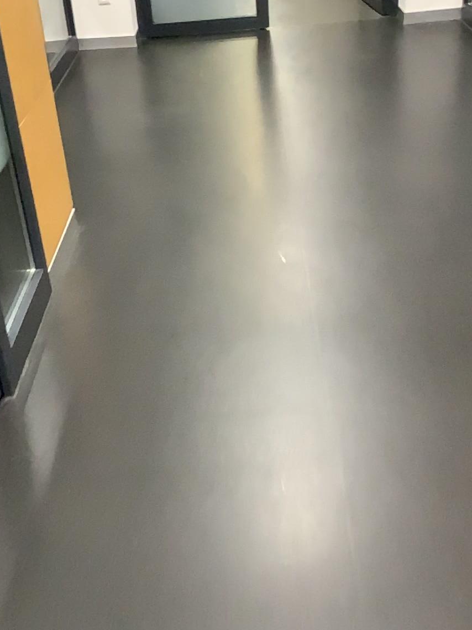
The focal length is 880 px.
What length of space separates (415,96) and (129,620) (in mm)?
3623

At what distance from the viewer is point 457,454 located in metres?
2.13

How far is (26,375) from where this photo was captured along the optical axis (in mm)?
2586

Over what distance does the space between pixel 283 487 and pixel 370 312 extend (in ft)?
2.84

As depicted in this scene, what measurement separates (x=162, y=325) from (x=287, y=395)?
576mm

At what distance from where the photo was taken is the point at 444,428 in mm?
2217

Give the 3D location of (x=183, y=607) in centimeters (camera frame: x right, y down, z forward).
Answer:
(-11, 59, 176)

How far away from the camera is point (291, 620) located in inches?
67.5

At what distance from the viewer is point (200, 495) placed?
6.75 feet

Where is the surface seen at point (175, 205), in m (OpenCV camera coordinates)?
(-0.25, -0.46, 3.68)

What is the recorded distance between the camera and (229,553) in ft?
6.18

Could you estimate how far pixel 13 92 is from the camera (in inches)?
114

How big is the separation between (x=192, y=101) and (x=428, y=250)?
225 centimetres

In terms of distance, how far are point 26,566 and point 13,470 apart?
14.1 inches

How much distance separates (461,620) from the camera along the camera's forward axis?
5.54 feet

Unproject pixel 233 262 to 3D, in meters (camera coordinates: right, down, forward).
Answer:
(-0.01, -0.18, 3.15)

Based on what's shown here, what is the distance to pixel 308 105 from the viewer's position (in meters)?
4.67
